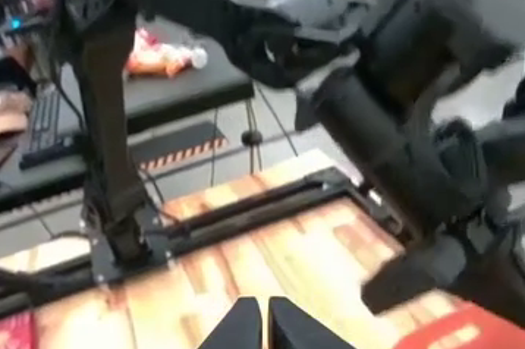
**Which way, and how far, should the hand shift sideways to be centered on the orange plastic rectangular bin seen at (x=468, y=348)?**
Approximately 21 cm to the right.

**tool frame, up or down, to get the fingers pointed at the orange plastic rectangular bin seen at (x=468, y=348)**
Go down.

